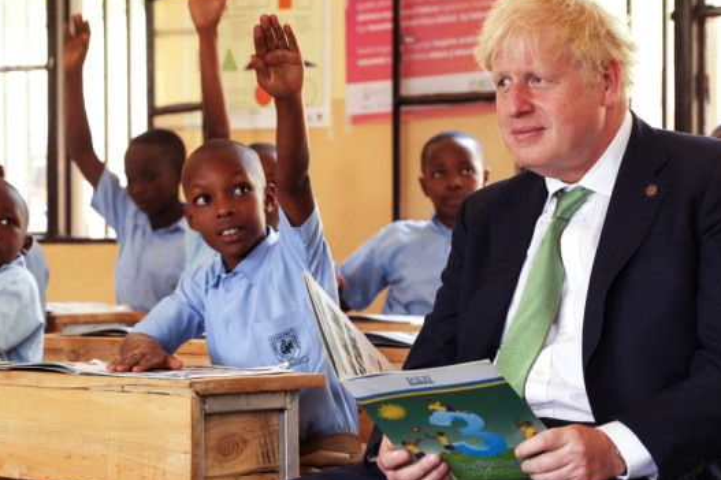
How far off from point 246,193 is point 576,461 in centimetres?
133

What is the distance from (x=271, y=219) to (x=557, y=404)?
6.86ft

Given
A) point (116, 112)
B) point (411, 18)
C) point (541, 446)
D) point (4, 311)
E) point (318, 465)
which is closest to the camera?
point (541, 446)

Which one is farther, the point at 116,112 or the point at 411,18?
the point at 116,112

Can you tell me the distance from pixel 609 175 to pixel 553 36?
244mm

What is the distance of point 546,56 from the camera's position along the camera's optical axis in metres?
1.95

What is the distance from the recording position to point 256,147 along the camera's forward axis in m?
4.49

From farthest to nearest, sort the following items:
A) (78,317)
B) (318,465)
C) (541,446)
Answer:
(78,317) > (318,465) > (541,446)

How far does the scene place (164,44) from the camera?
246 inches

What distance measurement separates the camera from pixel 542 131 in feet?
6.49

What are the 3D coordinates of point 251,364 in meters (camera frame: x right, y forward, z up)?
(-0.24, 2.74, -0.27)

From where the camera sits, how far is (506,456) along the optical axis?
5.79 ft

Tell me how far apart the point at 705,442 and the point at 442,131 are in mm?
3614

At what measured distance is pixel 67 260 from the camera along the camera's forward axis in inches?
267

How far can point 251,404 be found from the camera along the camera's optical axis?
2247mm

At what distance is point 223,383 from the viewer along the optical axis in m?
2.17

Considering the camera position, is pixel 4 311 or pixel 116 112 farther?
pixel 116 112

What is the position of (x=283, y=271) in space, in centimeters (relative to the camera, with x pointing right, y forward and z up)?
(-17, 282, -7)

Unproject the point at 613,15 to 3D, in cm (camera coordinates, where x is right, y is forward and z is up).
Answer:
(41, 202, 36)

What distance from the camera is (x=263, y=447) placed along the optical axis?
2.30m

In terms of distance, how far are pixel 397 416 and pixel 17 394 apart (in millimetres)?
1005

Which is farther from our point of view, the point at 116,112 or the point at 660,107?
the point at 116,112

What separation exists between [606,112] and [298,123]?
102cm
